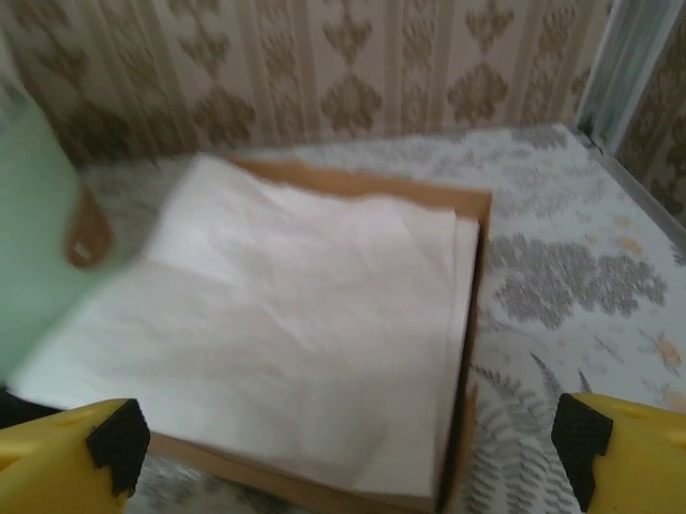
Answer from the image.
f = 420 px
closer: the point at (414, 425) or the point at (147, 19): the point at (414, 425)
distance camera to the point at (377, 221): 12 in
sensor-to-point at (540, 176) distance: 15 in
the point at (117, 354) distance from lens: 8 in
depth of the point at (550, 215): 14 in
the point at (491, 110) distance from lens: 19 in
